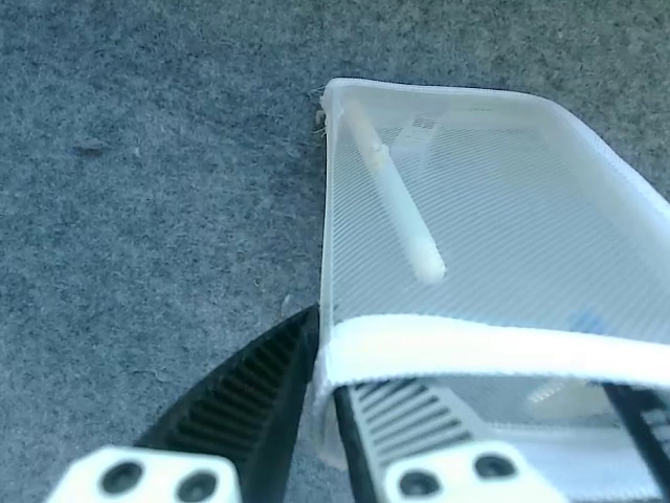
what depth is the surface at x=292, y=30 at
27.2 cm
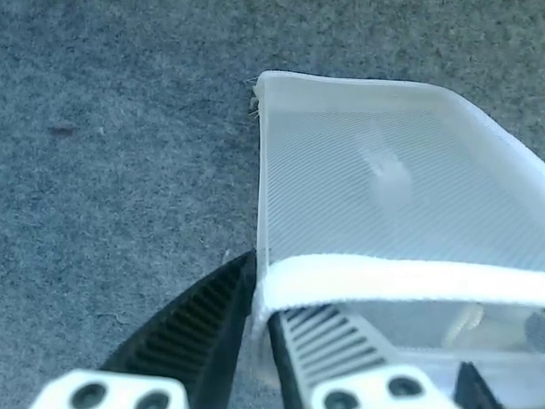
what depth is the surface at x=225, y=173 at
28.3 cm
